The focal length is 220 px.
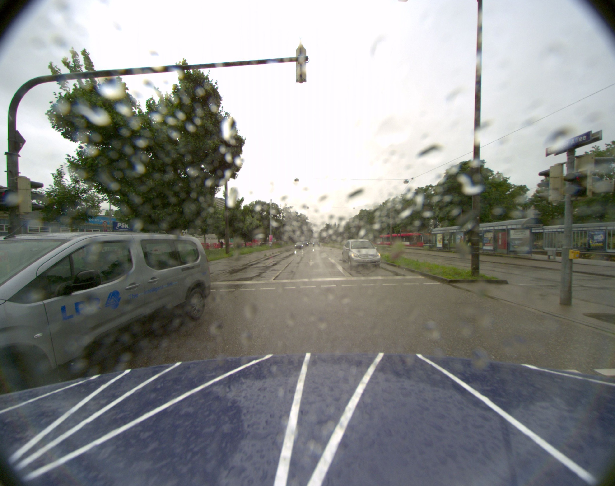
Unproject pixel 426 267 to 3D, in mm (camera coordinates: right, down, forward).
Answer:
(5557, 1055, 10176)

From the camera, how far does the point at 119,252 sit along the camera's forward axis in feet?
9.72

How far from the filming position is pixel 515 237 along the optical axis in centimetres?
1819

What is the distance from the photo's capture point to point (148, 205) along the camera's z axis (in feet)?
39.0

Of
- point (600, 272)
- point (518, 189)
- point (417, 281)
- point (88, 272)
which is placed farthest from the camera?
point (518, 189)

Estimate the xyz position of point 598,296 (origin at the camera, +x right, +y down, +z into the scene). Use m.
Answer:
(8.49, 1.49, 6.33)

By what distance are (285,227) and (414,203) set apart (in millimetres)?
38094

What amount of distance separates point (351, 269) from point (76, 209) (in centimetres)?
1983

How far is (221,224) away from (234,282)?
26.5 meters

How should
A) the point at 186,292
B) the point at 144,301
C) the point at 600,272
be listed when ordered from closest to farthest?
1. the point at 144,301
2. the point at 186,292
3. the point at 600,272

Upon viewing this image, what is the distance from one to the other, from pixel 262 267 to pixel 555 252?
29990 millimetres

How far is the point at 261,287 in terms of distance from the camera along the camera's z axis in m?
8.25

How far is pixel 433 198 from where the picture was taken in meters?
59.9

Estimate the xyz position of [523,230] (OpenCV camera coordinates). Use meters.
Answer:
(17.68, -1.23, 17.79)

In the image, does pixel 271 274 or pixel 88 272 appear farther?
pixel 271 274

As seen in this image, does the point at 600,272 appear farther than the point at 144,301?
Yes

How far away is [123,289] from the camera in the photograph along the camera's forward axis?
290 cm

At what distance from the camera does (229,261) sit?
703 inches

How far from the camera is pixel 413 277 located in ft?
29.9

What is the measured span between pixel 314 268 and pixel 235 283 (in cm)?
542

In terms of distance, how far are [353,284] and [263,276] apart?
15.5 ft

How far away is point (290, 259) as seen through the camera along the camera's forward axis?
19.6m

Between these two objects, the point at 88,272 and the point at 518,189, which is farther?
the point at 518,189
